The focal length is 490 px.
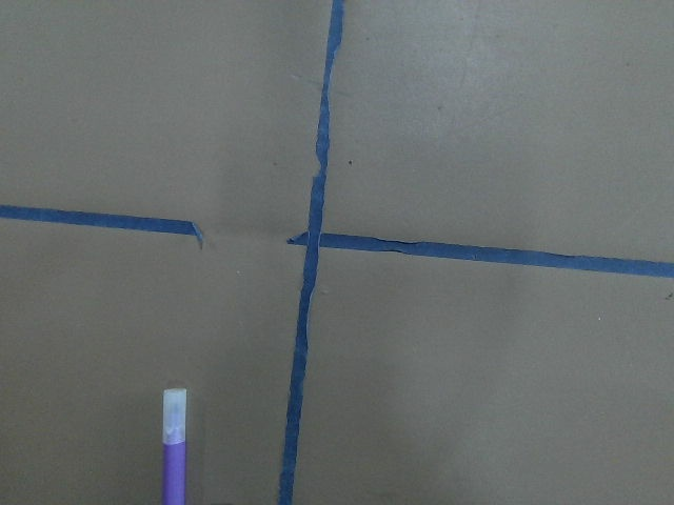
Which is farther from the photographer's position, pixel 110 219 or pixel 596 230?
pixel 110 219

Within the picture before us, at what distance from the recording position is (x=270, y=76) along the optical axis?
362 millimetres

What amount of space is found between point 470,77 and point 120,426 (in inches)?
14.09

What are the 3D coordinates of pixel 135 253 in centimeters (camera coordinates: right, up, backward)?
(-15.1, -0.2, -36.3)

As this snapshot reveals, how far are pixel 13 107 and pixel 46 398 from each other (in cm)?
22.6

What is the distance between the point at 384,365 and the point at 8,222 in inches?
12.04

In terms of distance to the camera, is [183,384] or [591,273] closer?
[591,273]

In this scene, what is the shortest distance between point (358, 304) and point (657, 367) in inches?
8.03

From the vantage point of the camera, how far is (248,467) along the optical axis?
0.345 metres

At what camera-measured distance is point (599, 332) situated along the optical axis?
0.329m

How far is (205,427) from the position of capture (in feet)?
1.146

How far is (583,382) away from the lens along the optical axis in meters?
0.328

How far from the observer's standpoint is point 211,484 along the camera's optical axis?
34.6 cm

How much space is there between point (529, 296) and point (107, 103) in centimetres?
34.2

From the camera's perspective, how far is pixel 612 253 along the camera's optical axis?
1.087 feet

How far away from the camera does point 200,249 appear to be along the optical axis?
0.358m

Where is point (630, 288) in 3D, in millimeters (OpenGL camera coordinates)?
(197, -26, -329)

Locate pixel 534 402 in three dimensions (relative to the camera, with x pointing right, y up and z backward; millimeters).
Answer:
(133, -103, -330)

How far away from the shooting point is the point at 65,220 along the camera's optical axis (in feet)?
1.213

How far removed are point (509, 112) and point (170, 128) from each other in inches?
9.77
